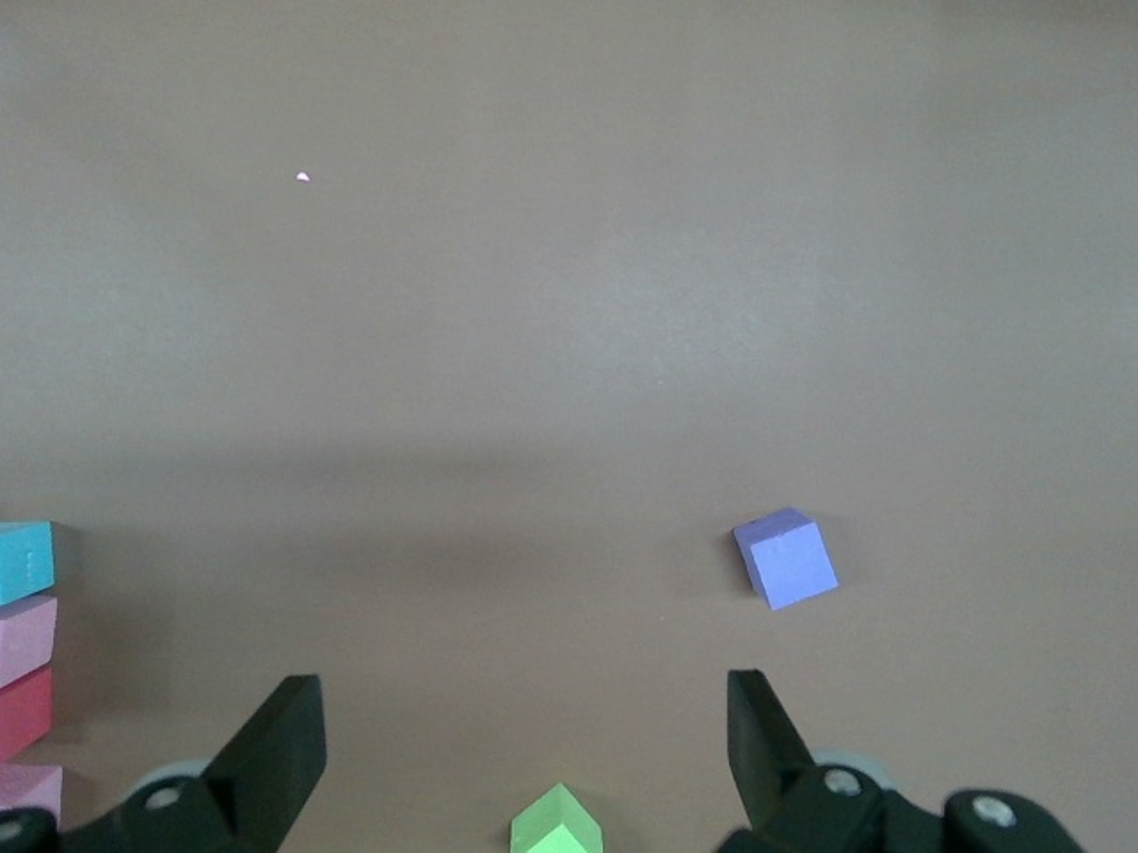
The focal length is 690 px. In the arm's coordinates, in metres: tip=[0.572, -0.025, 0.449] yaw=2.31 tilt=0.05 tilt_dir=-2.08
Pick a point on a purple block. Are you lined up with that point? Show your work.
Purple block: pixel (785, 551)
Where the gripper would land: (564, 460)
Gap right in the image ~ 0.181 m
Gap up in the image ~ -0.072 m
Image right, in the arm's axes = (cos(yaw), sin(yaw)) = (cos(2.31), sin(2.31)) = (-0.674, 0.739)
Image up, in the arm's axes = (-sin(yaw), cos(yaw)) = (-0.739, -0.674)
Move = gap right * image right + gap up * image up = 0.181 * (-0.674, 0.739) + (-0.072) * (-0.739, -0.674) = (-0.069, 0.182) m
Goal = tip + move = (0.572, -0.025) + (-0.069, 0.182) = (0.503, 0.157) m
Distance to move = sqrt((-0.069)**2 + 0.182**2) = 0.195 m
Lined up (within 0.02 m)? 0.195 >= 0.02, so no
